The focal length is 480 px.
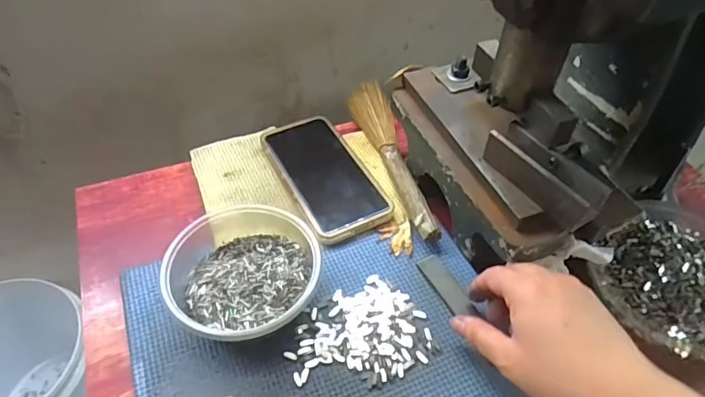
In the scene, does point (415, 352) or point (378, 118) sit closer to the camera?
point (415, 352)

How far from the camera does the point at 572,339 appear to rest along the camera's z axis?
275 millimetres

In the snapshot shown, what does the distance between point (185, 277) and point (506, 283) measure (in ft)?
0.791

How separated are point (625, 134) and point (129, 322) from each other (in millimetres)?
425

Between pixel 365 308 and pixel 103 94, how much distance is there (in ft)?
1.550

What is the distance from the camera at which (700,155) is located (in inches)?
34.27

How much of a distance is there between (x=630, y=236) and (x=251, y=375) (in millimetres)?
326

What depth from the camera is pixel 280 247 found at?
39.3cm

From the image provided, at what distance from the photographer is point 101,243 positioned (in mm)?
435

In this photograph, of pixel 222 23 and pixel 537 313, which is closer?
pixel 537 313

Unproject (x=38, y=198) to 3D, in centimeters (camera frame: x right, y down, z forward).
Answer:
(-45.5, 0.0, 70.2)

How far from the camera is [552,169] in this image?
35.7 centimetres

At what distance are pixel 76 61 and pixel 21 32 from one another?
6.1 centimetres

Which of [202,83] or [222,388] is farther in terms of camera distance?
[202,83]

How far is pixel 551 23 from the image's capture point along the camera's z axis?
0.996ft

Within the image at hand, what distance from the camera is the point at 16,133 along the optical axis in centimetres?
63.5

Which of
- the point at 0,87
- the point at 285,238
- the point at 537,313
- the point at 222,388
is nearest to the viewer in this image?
the point at 537,313

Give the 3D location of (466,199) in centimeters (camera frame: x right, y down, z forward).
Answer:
(9.2, 0.1, 39.1)

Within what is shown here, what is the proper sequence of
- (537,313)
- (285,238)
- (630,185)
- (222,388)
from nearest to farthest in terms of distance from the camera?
(537,313) → (222,388) → (285,238) → (630,185)

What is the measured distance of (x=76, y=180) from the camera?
688 mm

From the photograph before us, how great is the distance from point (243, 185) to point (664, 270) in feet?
1.212

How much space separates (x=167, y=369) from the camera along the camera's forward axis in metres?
0.349

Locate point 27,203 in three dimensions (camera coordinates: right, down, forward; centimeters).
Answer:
(-47.6, 0.7, 70.9)
